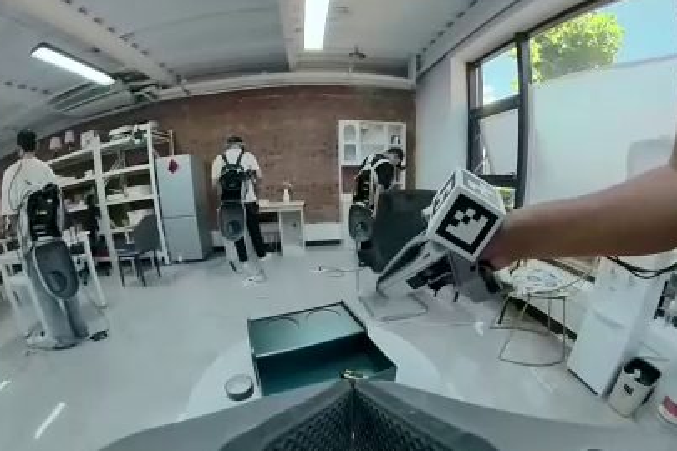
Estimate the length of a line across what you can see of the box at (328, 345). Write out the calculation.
Real size ~ 25.6 cm
Endpoints: (251, 356), (371, 339)
Size in pixels = sqrt((371 - 251)**2 + (356 - 339)**2) = 121 px
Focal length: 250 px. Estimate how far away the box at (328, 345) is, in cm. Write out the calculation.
Distance from the camera = focal length * real size / size in pixels = 250 * 25.6 / 121 = 52.9 cm
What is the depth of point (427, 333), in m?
1.874
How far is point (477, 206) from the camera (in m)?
0.259
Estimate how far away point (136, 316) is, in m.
1.965
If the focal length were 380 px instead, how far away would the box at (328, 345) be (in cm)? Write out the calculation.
Distance from the camera = focal length * real size / size in pixels = 380 * 25.6 / 121 = 80.4 cm
